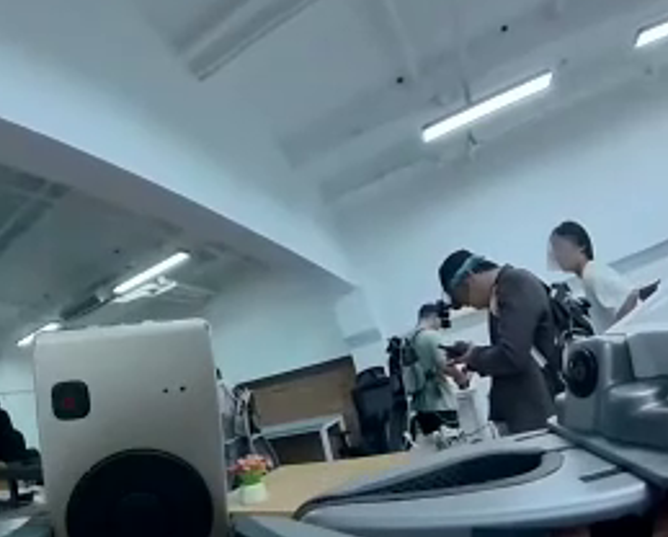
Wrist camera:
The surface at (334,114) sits 4.73 m from the camera.
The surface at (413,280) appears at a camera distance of 5.74 m.
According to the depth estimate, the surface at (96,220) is 4.20 m from the camera.
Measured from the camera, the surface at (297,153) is 4.88 m away.
